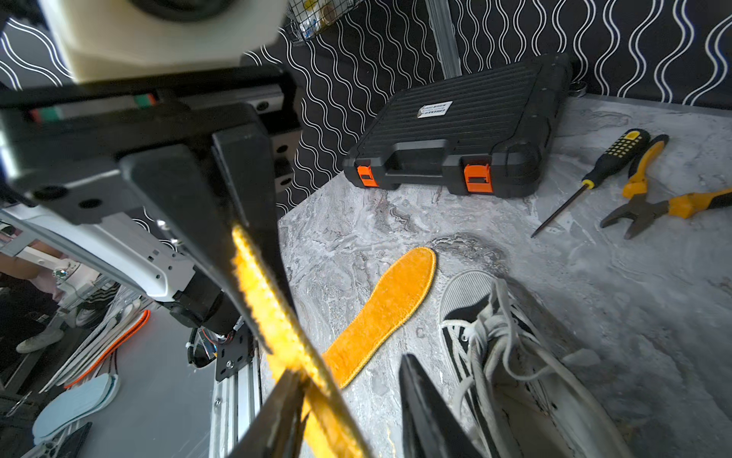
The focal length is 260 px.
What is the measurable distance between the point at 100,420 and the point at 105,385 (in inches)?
2.44

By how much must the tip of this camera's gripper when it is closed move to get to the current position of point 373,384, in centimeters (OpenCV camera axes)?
(2.3, 13.7, 22.6)

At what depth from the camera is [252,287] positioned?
92mm

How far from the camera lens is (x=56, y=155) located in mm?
74

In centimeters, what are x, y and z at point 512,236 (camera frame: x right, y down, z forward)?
(22.2, 1.7, 36.0)

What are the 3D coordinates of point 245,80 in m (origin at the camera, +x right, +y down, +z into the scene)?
(-0.046, -0.056, 0.108)

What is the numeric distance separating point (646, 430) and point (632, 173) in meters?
0.268

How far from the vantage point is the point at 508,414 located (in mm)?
234

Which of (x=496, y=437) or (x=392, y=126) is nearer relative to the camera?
(x=496, y=437)

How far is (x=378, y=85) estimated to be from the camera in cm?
72.0

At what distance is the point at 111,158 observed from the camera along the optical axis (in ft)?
0.264

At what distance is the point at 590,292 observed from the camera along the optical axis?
276 mm

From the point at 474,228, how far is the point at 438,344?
17.6cm

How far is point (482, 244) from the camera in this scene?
14.70 inches

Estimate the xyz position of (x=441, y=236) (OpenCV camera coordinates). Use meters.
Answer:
(0.142, 0.020, 0.417)

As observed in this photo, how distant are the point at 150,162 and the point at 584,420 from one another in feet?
1.035

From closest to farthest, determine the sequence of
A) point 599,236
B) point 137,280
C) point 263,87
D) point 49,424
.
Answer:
point 263,87
point 599,236
point 137,280
point 49,424

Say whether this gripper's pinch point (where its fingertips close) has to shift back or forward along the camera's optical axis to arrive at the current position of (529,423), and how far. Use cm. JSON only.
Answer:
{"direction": "forward", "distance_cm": 12.9}

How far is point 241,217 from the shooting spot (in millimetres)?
97

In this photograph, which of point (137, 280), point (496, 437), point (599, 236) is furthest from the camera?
point (137, 280)

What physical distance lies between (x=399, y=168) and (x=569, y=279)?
32.0 centimetres

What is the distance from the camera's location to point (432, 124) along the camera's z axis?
0.497m

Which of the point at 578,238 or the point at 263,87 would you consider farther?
the point at 578,238

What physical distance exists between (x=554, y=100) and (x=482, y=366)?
39.2cm

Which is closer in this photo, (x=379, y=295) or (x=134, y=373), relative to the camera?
(x=379, y=295)

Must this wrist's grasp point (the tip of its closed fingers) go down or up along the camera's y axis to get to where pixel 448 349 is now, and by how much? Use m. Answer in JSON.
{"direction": "down", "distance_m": 0.082}

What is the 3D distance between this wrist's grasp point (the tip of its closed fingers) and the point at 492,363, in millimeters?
163
